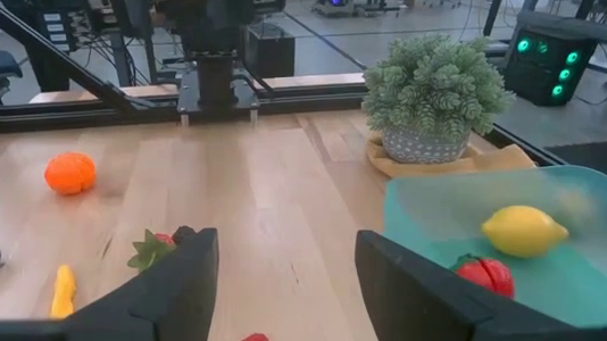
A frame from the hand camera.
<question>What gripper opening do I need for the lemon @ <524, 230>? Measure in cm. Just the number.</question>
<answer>4.5</answer>
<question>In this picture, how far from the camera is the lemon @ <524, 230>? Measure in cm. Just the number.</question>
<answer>29.4</answer>
